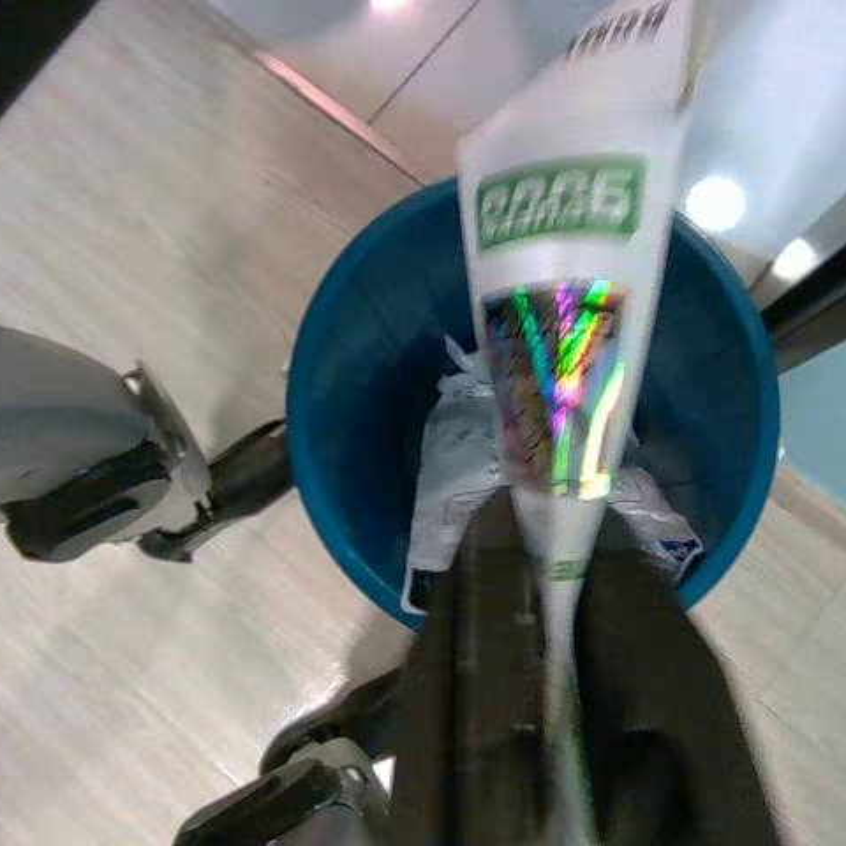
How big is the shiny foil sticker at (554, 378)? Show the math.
Real size ≈ 2.2 cm
Edge pixels: (552, 285), (557, 494)
Apparent size = √((557 − 552)² + (494 − 285)²) = 209 px
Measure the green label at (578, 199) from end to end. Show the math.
Real size ≈ 1.7 cm
Edge pixels: (477, 208), (642, 194)
Apparent size = √((642 − 477)² + (208 − 194)²) = 166 px
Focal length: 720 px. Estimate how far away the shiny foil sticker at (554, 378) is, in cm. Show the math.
Depth = focal length × real size ÷ apparent size = 720 × 2.2 ÷ 209 = 7.6 cm
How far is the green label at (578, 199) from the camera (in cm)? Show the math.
Depth = focal length × real size ÷ apparent size = 720 × 1.7 ÷ 166 = 7.4 cm
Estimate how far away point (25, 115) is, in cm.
76.2
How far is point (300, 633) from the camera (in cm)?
67.2
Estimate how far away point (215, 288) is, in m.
0.727
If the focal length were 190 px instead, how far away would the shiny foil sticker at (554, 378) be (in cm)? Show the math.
Depth = focal length × real size ÷ apparent size = 190 × 2.2 ÷ 209 = 2.0 cm
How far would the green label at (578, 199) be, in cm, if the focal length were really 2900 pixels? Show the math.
Depth = focal length × real size ÷ apparent size = 2900 × 1.7 ÷ 166 = 29.7 cm
